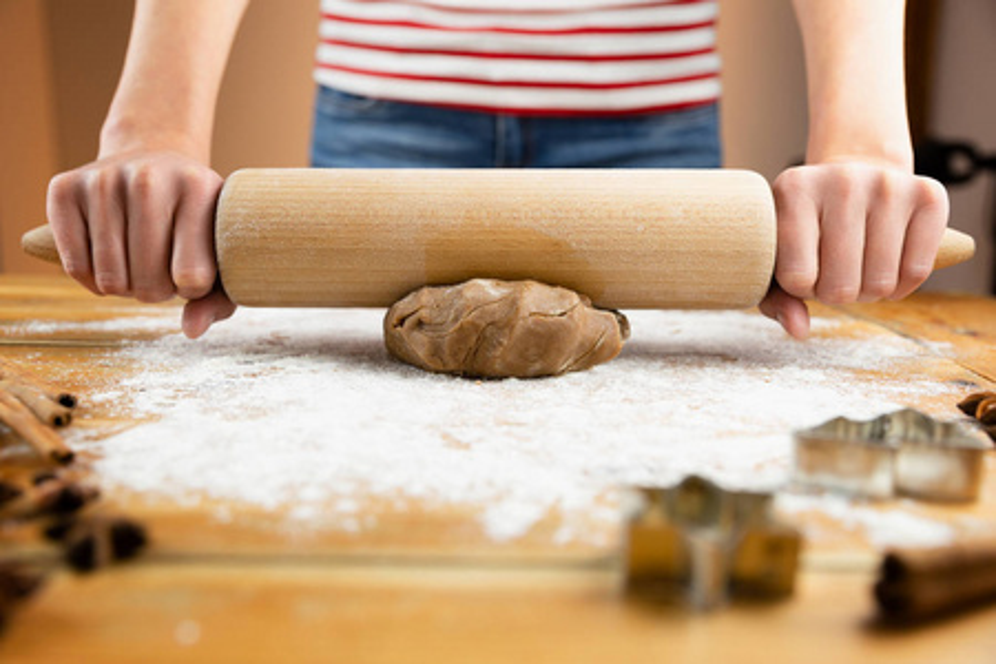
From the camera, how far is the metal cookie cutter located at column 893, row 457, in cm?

About 40.0 centimetres

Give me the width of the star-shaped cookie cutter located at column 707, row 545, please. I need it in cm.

About 5.3 centimetres

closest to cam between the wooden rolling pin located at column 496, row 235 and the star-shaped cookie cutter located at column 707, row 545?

The star-shaped cookie cutter

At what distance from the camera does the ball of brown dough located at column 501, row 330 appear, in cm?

About 54.5 centimetres

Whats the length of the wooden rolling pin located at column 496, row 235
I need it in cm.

About 46.8 centimetres

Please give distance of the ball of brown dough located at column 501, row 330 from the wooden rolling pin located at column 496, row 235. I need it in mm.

About 51 millimetres

